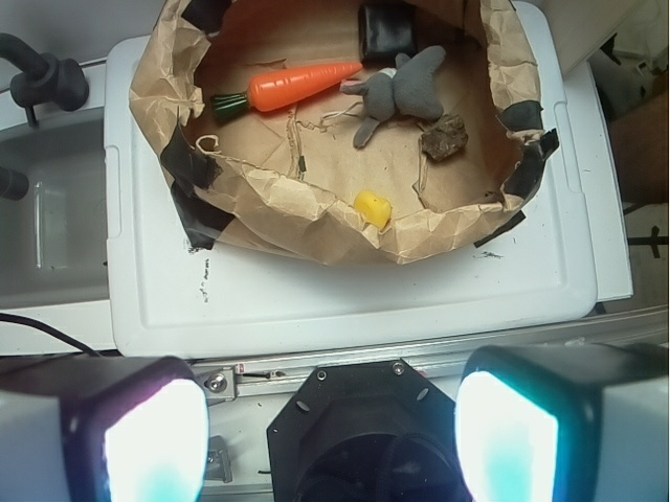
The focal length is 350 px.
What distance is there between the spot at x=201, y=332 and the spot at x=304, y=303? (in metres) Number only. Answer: 0.089
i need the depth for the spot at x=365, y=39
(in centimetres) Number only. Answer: 27.7
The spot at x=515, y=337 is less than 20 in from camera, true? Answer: Yep
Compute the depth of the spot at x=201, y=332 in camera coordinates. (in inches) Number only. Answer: 11.3
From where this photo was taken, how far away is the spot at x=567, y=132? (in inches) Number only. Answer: 11.7
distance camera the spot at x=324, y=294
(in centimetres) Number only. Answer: 28.8
